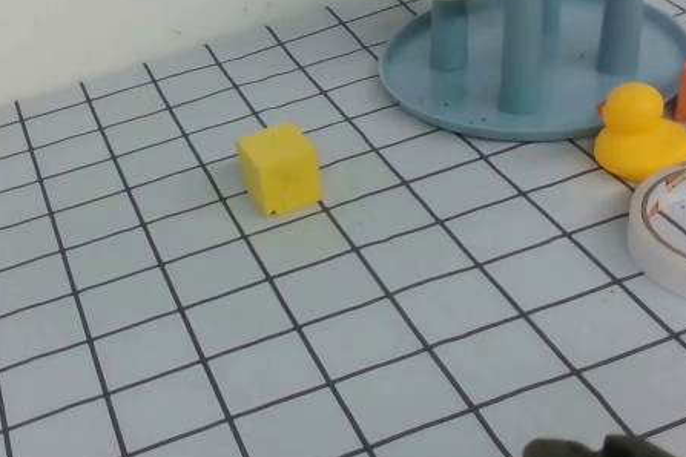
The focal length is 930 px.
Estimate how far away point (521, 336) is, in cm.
43.7
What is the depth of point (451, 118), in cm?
58.4
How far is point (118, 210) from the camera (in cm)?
56.6
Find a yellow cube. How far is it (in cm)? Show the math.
Pixel: (280, 160)
Edge pixels: (267, 129), (294, 209)
Apparent size = √((294 - 267)² + (209 - 129)²) = 84 px
Actual size ≈ 4.9 cm
Distance = focal length × actual size / apparent size = 930 × 4.9 / 84 = 54.2 cm
